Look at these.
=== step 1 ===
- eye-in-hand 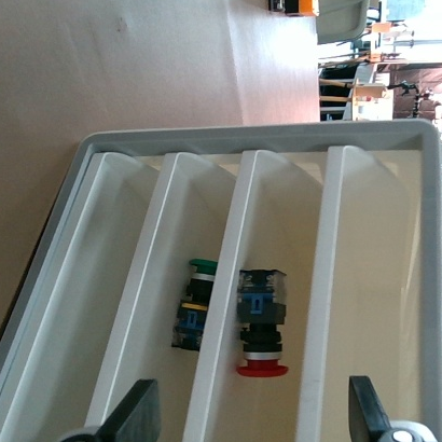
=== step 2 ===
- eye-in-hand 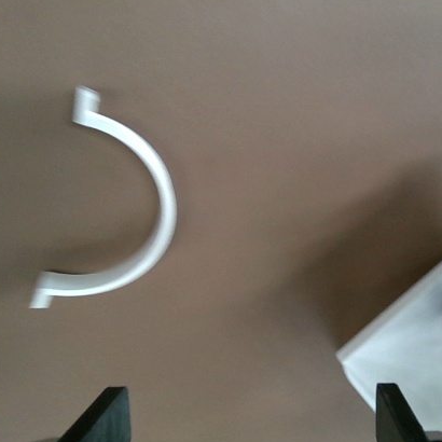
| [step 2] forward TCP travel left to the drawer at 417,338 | 18.9 cm |
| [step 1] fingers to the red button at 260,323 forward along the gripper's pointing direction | 13.4 cm |
